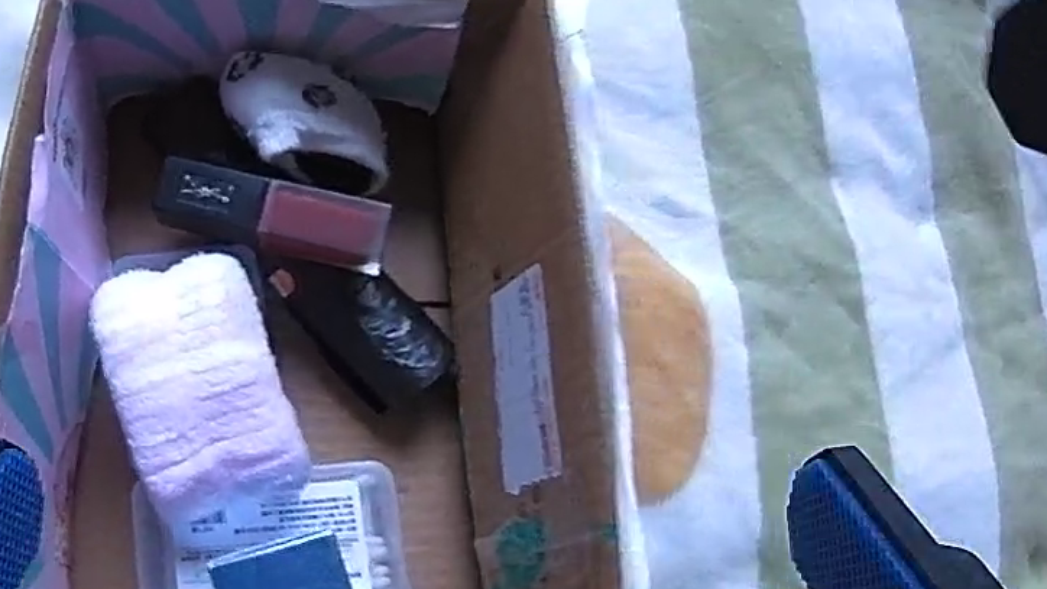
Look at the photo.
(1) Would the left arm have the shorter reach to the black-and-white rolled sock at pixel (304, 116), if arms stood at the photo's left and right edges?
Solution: yes
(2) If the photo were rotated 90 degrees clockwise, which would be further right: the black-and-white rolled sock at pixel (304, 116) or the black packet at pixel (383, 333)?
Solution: the black-and-white rolled sock
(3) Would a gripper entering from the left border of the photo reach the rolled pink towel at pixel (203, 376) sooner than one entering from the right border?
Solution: yes
